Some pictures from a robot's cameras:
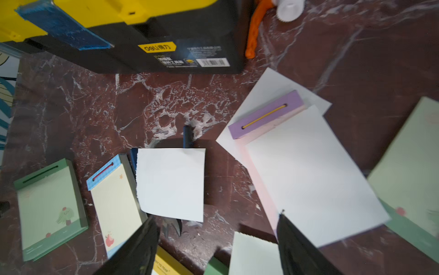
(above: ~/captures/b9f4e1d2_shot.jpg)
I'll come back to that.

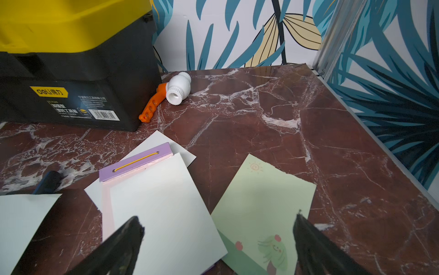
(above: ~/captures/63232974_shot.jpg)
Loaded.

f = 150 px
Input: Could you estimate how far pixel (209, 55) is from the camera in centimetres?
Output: Roughly 40.8 centimeters from the viewpoint.
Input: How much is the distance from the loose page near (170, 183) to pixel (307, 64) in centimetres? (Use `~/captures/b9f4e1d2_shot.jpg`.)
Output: I'd say 24.1 centimeters.
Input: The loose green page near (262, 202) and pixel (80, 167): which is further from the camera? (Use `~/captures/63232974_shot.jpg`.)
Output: Looks like pixel (80, 167).
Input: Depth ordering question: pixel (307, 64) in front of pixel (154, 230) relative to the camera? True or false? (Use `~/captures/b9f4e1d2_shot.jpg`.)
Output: false
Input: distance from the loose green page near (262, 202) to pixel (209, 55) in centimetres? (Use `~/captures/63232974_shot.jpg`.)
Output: Roughly 35.8 centimeters in a straight line.
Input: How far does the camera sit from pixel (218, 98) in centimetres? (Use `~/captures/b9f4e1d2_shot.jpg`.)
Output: Somewhere near 23.9 centimeters.
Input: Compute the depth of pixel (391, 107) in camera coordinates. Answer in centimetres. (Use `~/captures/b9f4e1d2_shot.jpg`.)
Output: 16.6 centimeters from the camera.
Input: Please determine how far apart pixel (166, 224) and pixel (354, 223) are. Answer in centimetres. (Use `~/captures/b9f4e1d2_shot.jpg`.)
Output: roughly 22.8 centimeters
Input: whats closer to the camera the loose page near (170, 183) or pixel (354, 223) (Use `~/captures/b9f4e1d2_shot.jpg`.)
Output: Closer: pixel (354, 223)
